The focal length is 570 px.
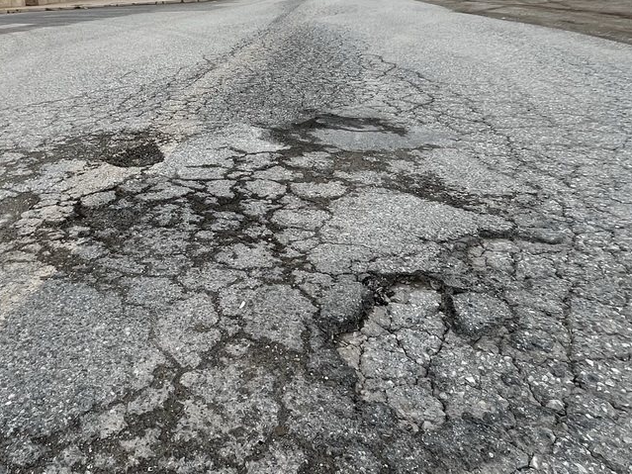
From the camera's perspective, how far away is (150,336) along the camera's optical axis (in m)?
1.88

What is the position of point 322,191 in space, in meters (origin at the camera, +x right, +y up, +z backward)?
(0.02, 0.26, -3.16)

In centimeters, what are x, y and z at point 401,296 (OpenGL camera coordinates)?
(29, -21, -226)

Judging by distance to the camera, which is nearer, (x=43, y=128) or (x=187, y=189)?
(x=187, y=189)

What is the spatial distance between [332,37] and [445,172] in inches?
271

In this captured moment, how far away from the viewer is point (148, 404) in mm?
1610

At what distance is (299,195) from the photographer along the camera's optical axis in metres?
3.09

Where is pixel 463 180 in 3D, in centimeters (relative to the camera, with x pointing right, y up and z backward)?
(79, 34, -345)

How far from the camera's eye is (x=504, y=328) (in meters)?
2.13

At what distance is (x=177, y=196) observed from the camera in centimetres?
298

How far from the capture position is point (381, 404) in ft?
5.70

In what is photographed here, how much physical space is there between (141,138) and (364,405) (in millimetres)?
2851

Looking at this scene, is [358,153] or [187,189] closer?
[187,189]

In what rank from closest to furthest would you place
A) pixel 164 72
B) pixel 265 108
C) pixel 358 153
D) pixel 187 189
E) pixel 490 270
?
pixel 490 270 < pixel 187 189 < pixel 358 153 < pixel 265 108 < pixel 164 72

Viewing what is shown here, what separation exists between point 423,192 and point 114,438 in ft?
7.25

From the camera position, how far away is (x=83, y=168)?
10.8 ft

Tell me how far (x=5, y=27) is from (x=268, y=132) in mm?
12342

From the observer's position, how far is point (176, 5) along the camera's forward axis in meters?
23.8

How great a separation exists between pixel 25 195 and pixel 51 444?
1868mm

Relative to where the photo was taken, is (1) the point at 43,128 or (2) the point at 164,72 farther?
(2) the point at 164,72

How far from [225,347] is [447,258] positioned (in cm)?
110

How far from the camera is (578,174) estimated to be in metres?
3.61

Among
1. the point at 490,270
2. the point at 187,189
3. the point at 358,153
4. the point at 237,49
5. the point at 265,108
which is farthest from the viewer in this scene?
the point at 237,49
